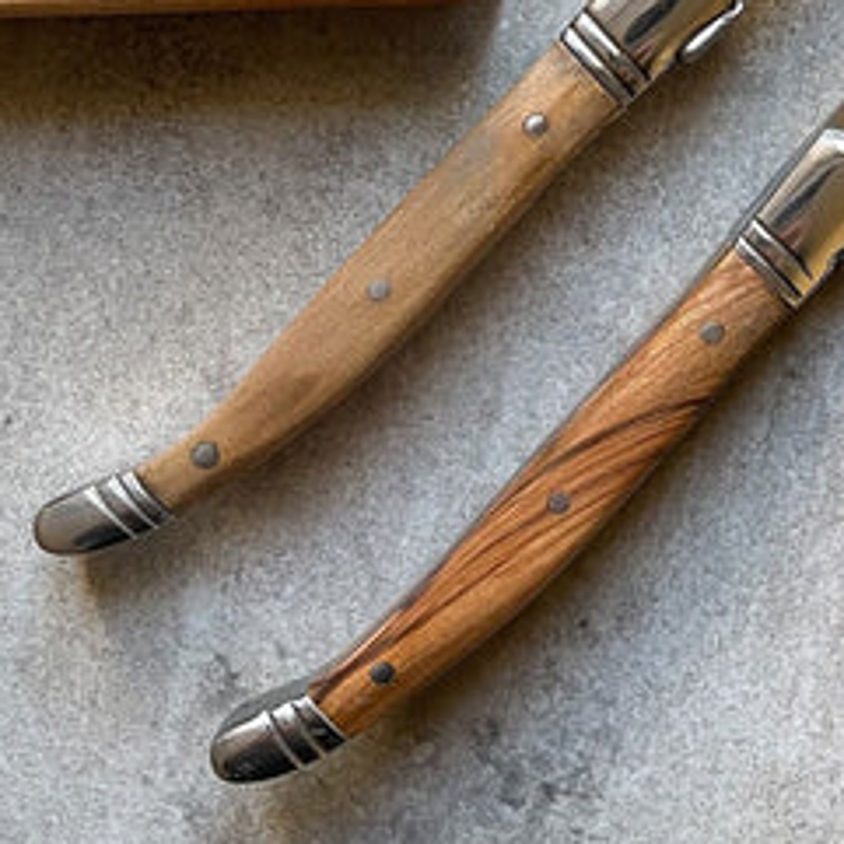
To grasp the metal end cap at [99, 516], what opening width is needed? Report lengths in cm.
0.9cm
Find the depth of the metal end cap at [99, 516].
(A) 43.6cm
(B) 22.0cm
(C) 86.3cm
(A)
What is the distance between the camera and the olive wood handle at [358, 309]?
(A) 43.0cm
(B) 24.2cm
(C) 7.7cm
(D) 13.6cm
(A)
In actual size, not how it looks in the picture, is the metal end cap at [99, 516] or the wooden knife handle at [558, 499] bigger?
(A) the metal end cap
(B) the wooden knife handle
(B)
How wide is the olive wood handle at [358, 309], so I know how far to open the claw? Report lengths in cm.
1.2cm
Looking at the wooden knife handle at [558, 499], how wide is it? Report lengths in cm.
1.3cm
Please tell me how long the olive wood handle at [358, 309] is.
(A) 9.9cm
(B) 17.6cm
(A)
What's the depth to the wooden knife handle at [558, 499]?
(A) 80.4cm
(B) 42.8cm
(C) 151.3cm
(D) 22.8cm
(B)
